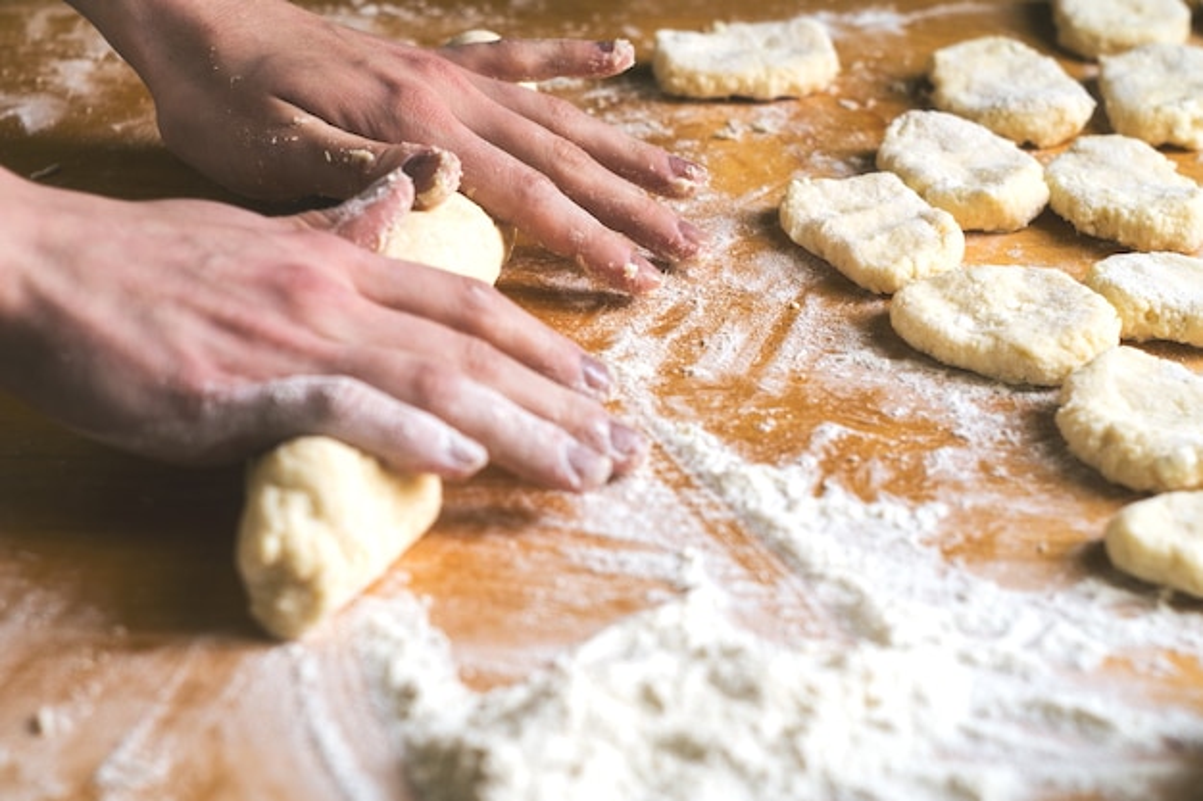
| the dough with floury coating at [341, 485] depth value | 51.1 centimetres. |
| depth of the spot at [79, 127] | 76.0 centimetres. |
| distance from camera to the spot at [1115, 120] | 78.3 centimetres. |
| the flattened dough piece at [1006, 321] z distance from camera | 63.1 centimetres. |
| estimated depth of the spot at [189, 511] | 55.5 centimetres. |
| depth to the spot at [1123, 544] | 54.2 centimetres. |
